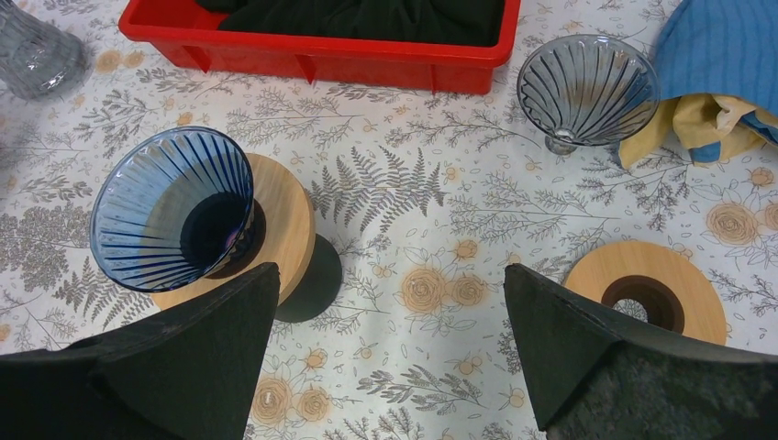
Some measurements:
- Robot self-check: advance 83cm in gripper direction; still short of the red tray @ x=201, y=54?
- No
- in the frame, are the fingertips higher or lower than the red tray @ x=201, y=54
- The fingertips are lower in the frame.
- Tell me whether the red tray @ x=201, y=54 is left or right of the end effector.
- Pretty sure it's left.
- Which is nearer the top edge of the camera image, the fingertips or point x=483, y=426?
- The fingertips are nearer the top of the camera image than point x=483, y=426.
